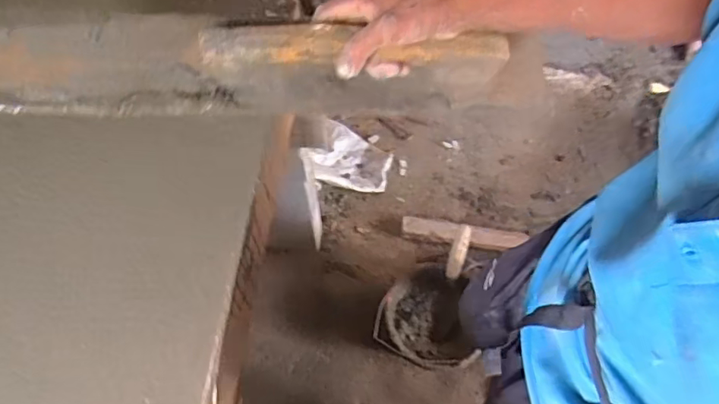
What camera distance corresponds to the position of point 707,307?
0.243 metres

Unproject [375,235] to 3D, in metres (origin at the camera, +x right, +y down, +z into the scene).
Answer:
(0.046, 0.093, 1.562)

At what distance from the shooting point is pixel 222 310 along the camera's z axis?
577 millimetres

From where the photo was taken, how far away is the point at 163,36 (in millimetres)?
521

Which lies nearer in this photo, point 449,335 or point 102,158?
point 102,158

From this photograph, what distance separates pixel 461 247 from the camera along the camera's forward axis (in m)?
1.304

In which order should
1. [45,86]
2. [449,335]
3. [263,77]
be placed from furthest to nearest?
[449,335]
[263,77]
[45,86]

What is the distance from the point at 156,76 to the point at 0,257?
28.6 cm

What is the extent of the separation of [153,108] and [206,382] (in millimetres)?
265

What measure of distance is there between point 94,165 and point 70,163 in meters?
0.029

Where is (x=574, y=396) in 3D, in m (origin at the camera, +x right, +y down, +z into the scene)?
(0.198, 0.178, 0.507)

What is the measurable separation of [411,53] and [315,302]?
102.4 cm

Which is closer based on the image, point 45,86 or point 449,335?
point 45,86

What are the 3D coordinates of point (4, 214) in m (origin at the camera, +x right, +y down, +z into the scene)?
(-0.400, 0.014, 0.626)

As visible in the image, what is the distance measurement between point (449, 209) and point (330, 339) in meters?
0.498

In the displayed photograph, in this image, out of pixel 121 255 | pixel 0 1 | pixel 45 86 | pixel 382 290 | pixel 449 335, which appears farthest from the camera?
pixel 382 290

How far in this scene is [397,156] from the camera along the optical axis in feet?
5.389

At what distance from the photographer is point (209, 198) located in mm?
613

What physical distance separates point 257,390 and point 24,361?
86.0 centimetres

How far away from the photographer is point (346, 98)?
567 millimetres

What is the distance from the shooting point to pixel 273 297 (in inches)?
56.87

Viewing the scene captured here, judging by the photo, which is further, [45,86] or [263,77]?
[263,77]

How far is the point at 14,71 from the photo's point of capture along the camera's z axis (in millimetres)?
474
